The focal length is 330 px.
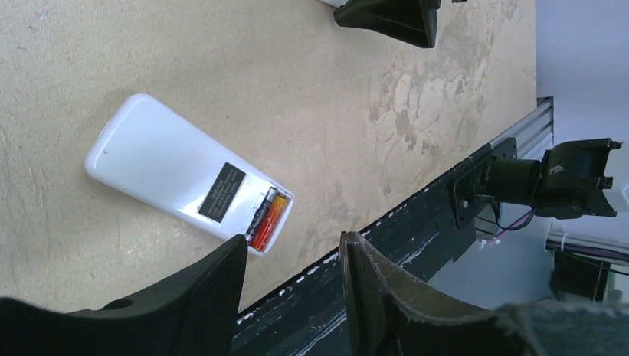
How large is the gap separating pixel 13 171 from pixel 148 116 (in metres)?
0.068

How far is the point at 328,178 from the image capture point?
0.294m

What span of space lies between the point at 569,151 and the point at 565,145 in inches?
0.49

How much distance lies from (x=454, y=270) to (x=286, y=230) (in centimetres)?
29.1

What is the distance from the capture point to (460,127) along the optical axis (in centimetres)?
43.5

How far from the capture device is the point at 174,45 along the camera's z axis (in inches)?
7.98

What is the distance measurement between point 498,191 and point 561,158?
8.4 cm

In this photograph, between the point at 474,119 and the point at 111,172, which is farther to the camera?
the point at 474,119

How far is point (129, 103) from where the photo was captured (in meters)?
0.174

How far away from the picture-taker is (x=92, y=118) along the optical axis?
179 mm

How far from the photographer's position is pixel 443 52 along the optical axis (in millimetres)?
392

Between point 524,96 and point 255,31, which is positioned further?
point 524,96

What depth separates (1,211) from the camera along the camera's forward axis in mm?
160

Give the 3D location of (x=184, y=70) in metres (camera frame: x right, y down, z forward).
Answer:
(-0.082, -0.068, 0.208)

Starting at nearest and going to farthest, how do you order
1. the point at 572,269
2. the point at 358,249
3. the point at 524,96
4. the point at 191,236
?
the point at 358,249, the point at 191,236, the point at 524,96, the point at 572,269

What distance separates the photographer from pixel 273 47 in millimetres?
246

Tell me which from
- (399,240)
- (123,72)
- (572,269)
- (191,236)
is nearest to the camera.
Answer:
(123,72)

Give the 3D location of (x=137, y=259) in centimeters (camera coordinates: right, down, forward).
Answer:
(-10.9, 5.0, 20.1)

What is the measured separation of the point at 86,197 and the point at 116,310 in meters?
0.147

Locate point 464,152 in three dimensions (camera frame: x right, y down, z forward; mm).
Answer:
(205, -34, 448)

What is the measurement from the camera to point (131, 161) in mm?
177

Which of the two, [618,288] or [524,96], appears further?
[618,288]

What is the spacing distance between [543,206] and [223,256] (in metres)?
0.413
